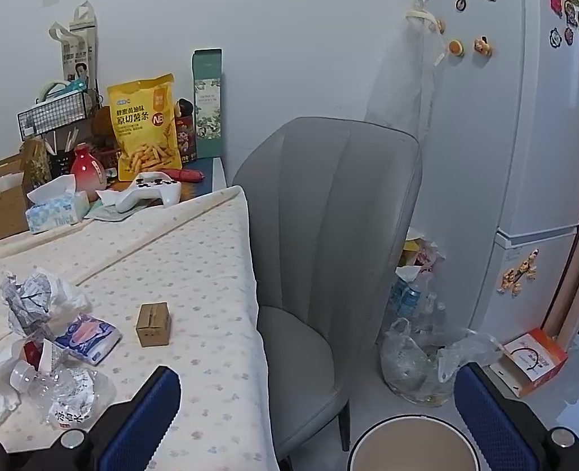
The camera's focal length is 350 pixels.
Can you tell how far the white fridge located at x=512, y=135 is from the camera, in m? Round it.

Approx. 0.78 m.

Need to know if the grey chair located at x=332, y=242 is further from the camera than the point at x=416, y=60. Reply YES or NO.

NO.

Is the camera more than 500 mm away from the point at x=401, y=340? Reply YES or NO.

YES.

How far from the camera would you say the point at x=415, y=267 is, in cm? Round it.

Approx. 115 cm.

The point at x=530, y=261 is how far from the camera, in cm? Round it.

Approx. 93 cm.

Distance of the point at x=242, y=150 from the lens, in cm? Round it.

Approx. 116 cm.

